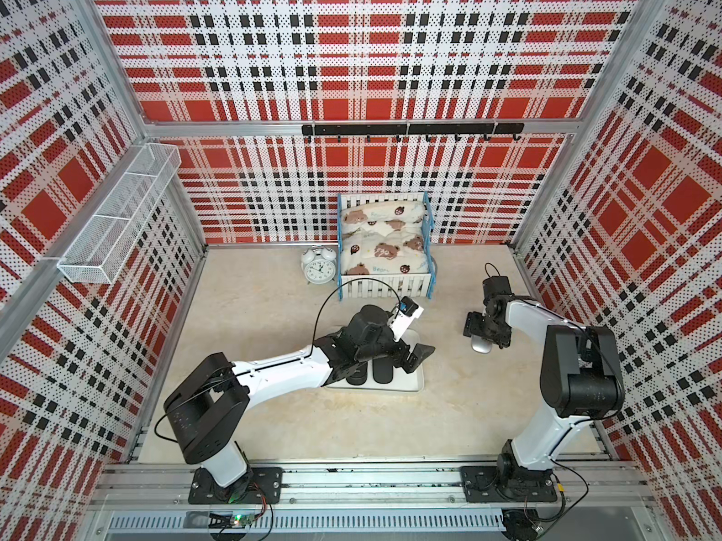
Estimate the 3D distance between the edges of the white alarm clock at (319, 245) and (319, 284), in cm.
13.4
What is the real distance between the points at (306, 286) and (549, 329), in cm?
74.4
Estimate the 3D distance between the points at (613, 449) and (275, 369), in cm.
89.3
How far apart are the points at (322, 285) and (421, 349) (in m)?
0.494
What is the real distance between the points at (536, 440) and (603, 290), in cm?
50.5
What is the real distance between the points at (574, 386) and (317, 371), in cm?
39.6
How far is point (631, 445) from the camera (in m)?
0.790
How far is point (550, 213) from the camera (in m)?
1.091
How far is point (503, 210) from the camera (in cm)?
116.6
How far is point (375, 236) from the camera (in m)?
1.140
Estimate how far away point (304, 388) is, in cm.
58.0
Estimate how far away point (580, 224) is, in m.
0.953
